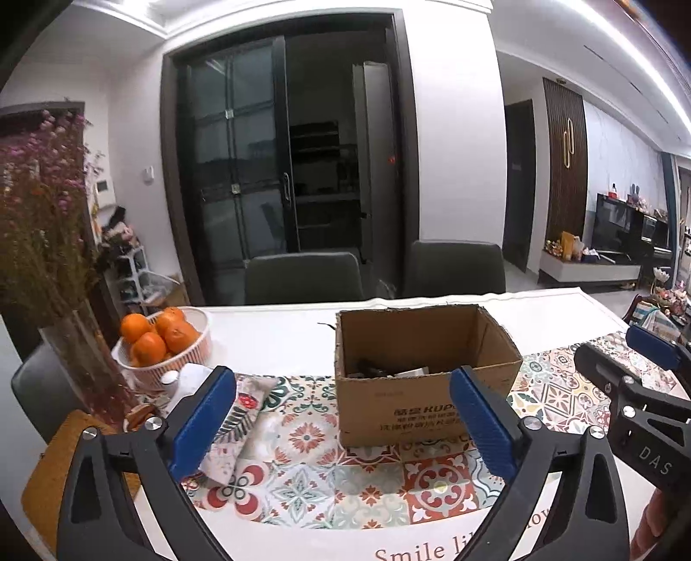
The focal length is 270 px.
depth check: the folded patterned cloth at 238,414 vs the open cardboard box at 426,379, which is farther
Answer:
Measured from the camera, the farther of the folded patterned cloth at 238,414 and the open cardboard box at 426,379 is the folded patterned cloth.
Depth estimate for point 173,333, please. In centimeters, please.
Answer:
Point 173,333 has a depth from the camera of 43.6 cm.
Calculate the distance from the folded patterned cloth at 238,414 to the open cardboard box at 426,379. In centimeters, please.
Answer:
Straight-line distance, the folded patterned cloth at 238,414 to the open cardboard box at 426,379: 27.2 cm.
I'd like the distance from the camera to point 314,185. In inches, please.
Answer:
Point 314,185 has a depth from the camera of 123.5 in.
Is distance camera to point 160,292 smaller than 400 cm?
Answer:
Yes
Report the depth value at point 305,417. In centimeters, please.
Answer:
The distance between the lens and point 305,417 is 39.4 cm.
